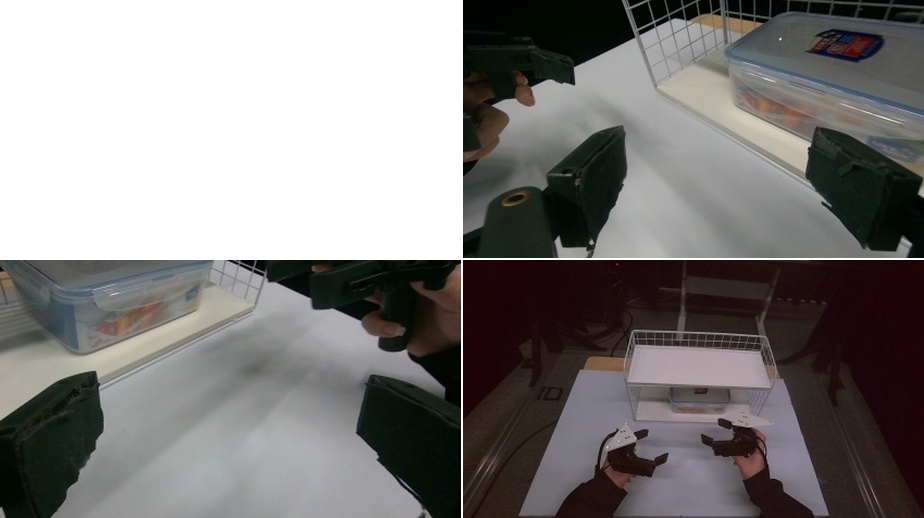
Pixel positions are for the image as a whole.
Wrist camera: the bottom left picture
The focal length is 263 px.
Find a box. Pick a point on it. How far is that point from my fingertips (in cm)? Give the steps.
Where the fingertips would meet: pixel (227, 391), depth ≈ 11.4 cm
Box: pixel (100, 285), depth ≈ 21.3 cm
Forward = object depth − fingertip depth = 21.3 − 11.4 = 9.9 cm
Right of the fingertips ≈ -9.5 cm
Down from the fingertips ≈ -7.9 cm
Straight-line distance = √(forward² + right² + down²) = √(9.9² + (-9.5)² + (-7.9)²) = 15.8 cm
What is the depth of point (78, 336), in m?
0.229
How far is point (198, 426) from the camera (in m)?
0.226
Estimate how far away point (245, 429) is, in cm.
23.4
